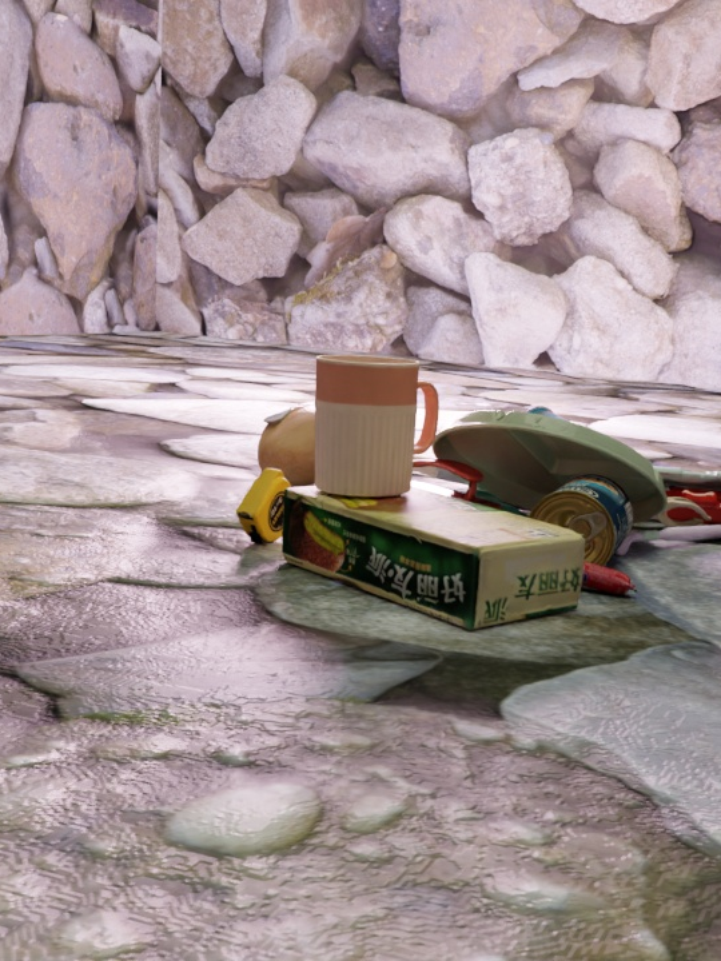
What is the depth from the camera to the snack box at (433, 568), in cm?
95.6
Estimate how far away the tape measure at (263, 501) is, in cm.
106.4
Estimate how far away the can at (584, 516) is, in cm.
105.3
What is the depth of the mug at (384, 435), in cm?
99.8
